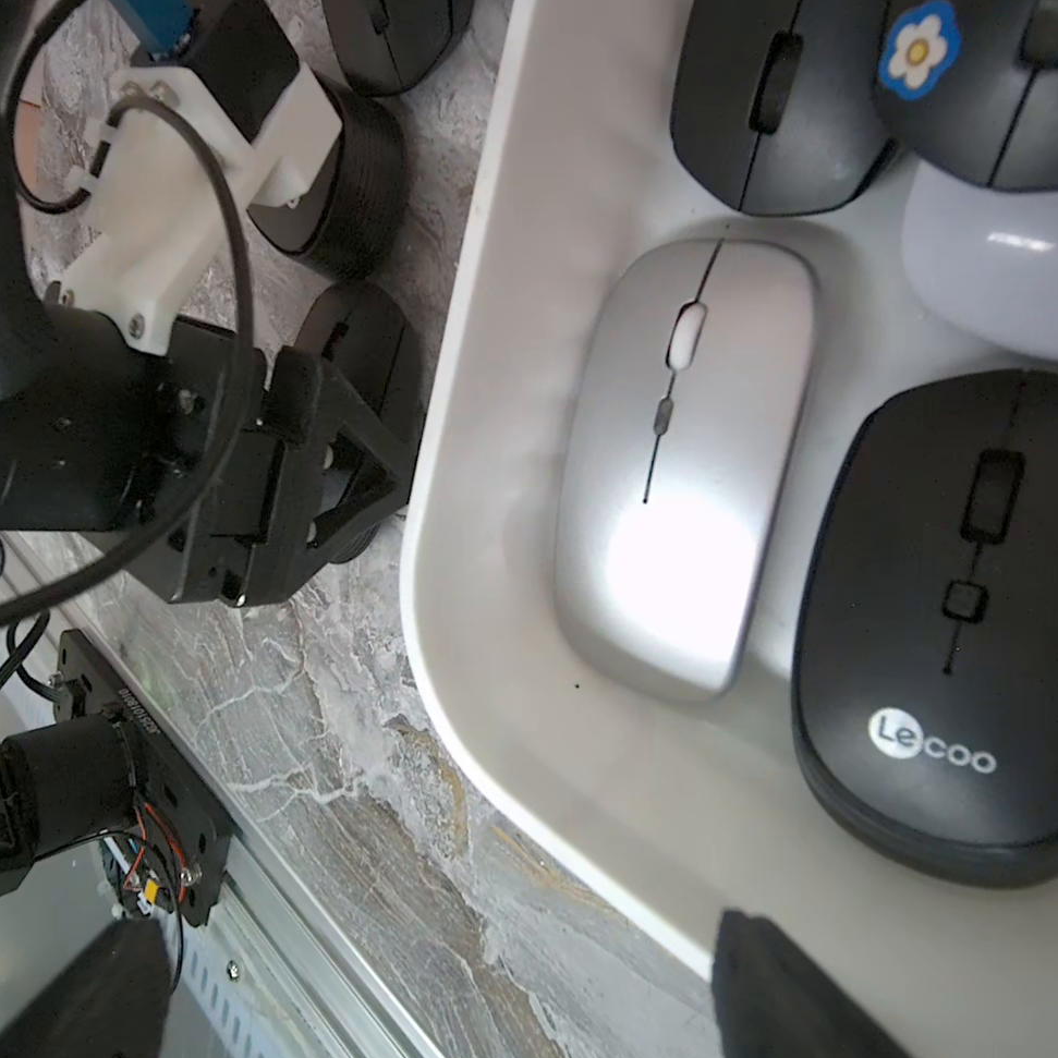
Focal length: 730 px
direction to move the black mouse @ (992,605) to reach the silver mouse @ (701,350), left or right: left
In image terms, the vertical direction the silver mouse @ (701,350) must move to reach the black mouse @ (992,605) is down.
